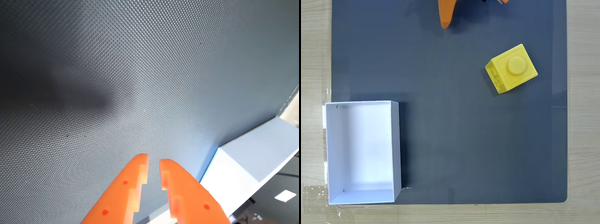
distance from camera to the mat at (140, 69):
5.7 inches.
distance from camera to the point at (113, 129):
6.7 inches.
distance from camera to the point at (218, 82):
8.7 inches.
distance from camera to the point at (11, 54):
3.7 inches.
